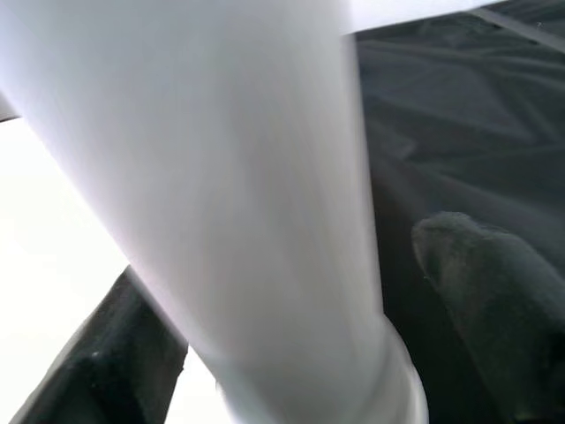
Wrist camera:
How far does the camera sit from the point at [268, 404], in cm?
about 7.1 centimeters
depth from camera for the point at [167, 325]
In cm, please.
about 7.3 centimeters
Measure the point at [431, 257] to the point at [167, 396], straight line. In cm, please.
about 6.9 centimeters
